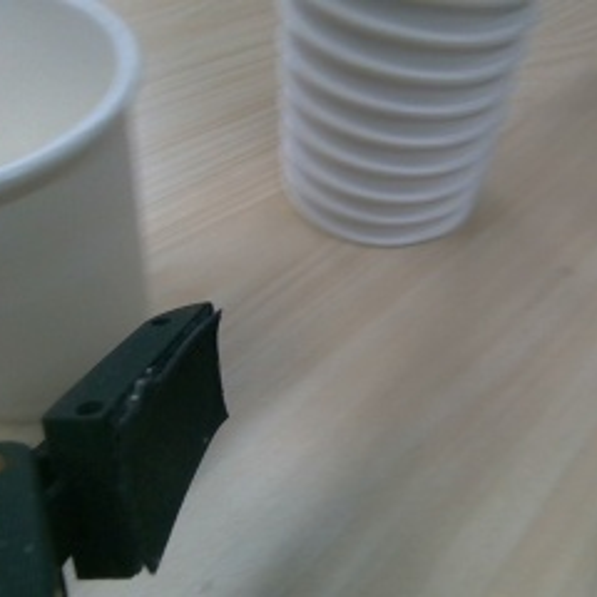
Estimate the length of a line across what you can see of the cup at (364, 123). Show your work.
Physical size: about 8.3 cm
Opposite edges: (282, 123), (501, 123)
Size in pixels = 501 - 282 = 219 px
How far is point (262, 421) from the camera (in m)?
0.170
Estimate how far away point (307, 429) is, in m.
0.170
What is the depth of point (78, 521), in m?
0.065
